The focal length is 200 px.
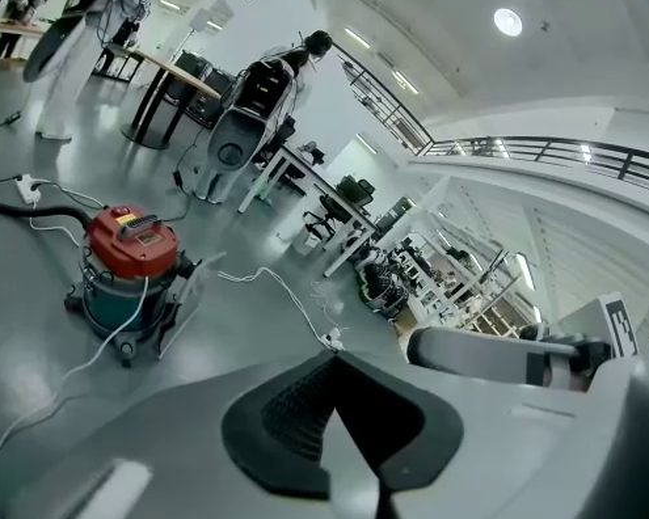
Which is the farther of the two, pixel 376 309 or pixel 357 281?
pixel 357 281

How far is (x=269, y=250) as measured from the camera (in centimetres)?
173.6

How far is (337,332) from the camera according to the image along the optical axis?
1.378m

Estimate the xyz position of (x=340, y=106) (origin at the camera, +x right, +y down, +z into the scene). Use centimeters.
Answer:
(30.0, -315.3, 346.6)

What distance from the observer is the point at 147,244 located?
433mm

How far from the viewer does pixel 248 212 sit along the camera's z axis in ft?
6.438

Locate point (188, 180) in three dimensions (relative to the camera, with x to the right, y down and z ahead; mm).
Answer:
(-1255, -723, 1552)

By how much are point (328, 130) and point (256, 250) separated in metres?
3.429

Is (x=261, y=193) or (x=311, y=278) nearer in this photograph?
(x=311, y=278)

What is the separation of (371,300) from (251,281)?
1.455m

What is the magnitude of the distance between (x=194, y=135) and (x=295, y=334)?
314.5cm

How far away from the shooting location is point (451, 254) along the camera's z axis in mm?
2343

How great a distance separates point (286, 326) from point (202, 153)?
7.850ft

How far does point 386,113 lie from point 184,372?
21.628 ft

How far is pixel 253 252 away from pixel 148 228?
1086 mm

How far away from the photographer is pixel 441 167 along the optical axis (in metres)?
3.738

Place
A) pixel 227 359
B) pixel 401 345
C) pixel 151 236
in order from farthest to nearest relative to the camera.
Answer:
pixel 401 345 > pixel 227 359 > pixel 151 236

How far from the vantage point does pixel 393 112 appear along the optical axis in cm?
458.4

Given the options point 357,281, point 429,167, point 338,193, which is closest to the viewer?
point 338,193

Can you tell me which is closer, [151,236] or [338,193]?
[151,236]

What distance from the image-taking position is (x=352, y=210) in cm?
179.6

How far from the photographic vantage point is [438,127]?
15.168ft

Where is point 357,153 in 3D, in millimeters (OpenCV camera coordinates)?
(954, -3135, 5392)
